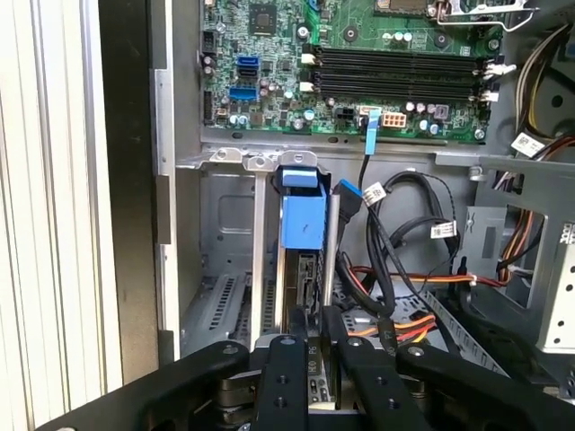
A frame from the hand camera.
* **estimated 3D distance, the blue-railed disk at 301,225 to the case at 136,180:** 80 mm.
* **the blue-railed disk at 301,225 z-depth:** 179 mm.
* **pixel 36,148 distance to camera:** 327 mm.
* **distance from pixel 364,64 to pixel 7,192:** 350 mm.
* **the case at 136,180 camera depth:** 156 mm.
